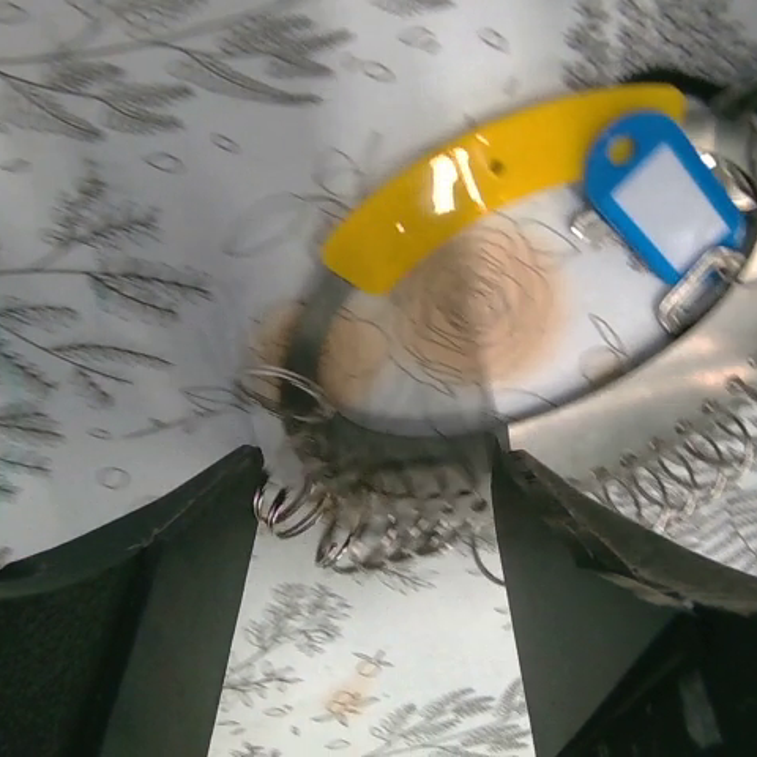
Q1. If this image were mirrored left-to-right, would the blue-tagged key at pixel (x=647, y=180) then be to the left or right of the yellow-tagged key at pixel (x=532, y=150)?
[1] right [2] left
A1. [2]

Q2. Which direction, right or left, should a viewer glance to move from the blue-tagged key at pixel (x=647, y=180) over to the yellow-tagged key at pixel (x=532, y=150) in this picture?
[1] right [2] left
A2. [2]

